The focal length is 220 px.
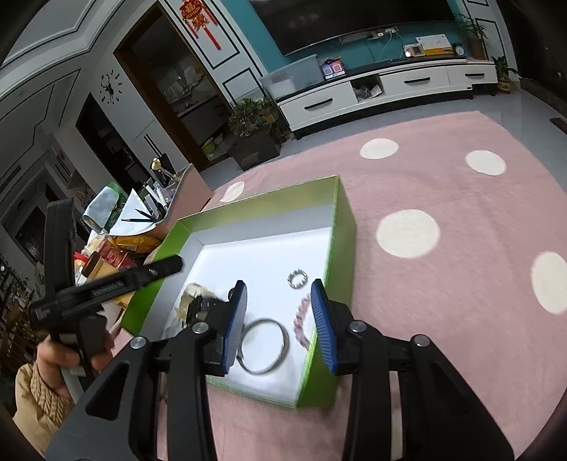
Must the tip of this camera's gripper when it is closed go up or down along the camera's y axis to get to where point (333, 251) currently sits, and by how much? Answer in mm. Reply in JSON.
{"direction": "up", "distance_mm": 21}

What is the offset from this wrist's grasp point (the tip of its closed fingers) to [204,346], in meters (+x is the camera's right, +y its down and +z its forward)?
(-0.028, 0.005, -0.063)

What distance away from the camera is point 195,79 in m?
3.101

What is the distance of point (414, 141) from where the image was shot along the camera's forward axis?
0.307m

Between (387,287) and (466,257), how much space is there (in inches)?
3.55

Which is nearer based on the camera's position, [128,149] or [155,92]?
[155,92]

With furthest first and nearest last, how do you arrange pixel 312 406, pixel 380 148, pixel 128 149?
pixel 128 149, pixel 380 148, pixel 312 406

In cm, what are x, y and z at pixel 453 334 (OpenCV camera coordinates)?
(14.0, 8.4, 12.0)

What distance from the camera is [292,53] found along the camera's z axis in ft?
4.586

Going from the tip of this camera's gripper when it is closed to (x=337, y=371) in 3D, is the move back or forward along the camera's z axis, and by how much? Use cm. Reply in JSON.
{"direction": "back", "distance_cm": 6.8}

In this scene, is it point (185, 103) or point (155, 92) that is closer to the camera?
point (155, 92)

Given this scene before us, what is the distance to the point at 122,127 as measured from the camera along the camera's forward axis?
217.2 cm

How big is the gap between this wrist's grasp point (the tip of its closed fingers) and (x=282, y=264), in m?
0.138

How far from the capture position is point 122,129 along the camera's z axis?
219.3 cm

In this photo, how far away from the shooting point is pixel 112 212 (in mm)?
539

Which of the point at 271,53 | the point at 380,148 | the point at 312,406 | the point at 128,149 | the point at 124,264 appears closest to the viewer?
the point at 312,406

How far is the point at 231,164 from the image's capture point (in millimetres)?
2203

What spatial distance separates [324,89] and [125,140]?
2.733m

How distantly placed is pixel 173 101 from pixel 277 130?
267.7cm

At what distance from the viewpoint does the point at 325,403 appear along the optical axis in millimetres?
115

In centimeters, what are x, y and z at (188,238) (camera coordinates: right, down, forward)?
(-16.1, 1.4, 35.9)

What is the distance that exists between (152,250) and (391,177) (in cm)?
53.2

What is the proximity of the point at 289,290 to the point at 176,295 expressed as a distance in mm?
203

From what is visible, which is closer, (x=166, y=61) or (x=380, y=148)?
(x=380, y=148)

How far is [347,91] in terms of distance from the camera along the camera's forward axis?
1.351 metres

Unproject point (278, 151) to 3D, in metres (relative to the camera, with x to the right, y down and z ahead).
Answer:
(-0.020, -0.640, 1.697)

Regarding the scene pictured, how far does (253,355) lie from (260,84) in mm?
2094
